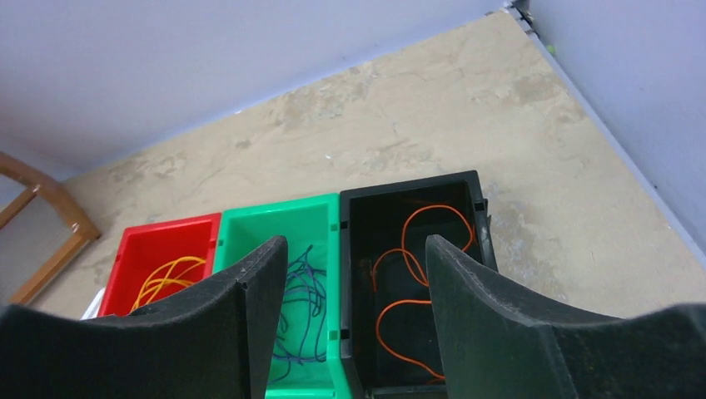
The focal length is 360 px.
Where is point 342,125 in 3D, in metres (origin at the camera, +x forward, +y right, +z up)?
(0.471, -0.022, 0.104)

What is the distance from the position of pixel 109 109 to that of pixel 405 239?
1.502ft

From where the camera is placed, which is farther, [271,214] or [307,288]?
[307,288]

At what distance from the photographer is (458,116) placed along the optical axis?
42.8cm

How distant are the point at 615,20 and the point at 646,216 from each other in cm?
19.1

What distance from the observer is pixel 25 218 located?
556mm

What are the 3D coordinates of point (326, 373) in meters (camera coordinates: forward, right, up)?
(0.328, -0.030, -0.153)

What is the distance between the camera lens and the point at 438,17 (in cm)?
49.2

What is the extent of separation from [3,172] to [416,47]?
0.578 metres

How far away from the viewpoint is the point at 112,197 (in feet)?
1.745

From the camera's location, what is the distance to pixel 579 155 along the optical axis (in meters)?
0.365

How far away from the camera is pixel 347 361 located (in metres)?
0.260

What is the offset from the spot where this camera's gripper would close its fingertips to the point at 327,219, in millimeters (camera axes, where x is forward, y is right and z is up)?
(194, -29, 2)

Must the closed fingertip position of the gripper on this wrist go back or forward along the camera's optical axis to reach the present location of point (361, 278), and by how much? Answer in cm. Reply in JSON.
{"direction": "forward", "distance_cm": 16.7}

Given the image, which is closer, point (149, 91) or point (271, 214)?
point (271, 214)

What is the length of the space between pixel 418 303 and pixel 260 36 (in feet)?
1.256

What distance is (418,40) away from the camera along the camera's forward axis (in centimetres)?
50.7

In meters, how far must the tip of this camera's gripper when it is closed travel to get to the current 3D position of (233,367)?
0.074

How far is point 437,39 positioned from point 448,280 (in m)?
0.469

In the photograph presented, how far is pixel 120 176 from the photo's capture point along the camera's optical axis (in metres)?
0.549

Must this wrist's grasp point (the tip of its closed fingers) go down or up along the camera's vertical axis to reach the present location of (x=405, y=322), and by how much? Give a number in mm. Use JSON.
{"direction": "down", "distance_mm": 91}

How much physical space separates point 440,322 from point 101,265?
512mm

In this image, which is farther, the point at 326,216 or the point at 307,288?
the point at 307,288

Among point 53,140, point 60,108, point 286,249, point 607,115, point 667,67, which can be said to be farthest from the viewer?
point 53,140

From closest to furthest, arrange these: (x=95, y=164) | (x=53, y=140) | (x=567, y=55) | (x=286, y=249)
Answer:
(x=286, y=249) < (x=567, y=55) < (x=53, y=140) < (x=95, y=164)

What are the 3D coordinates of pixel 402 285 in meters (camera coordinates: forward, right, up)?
(0.347, 0.041, -0.077)

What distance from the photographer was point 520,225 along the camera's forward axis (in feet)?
1.144
